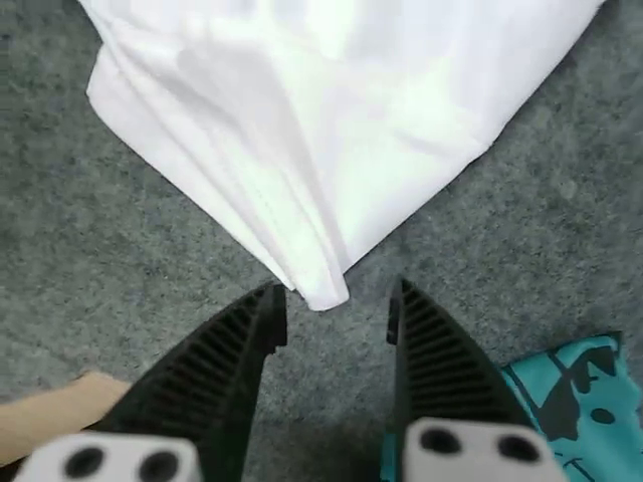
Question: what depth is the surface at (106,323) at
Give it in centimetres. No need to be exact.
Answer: 19 centimetres

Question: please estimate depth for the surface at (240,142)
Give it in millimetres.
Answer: 173 millimetres

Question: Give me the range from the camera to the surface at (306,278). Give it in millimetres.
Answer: 186 millimetres

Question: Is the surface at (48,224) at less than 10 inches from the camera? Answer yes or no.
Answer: yes

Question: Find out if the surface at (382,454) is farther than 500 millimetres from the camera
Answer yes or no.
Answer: no

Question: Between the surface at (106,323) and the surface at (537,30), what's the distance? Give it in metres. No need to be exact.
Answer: 0.20 metres

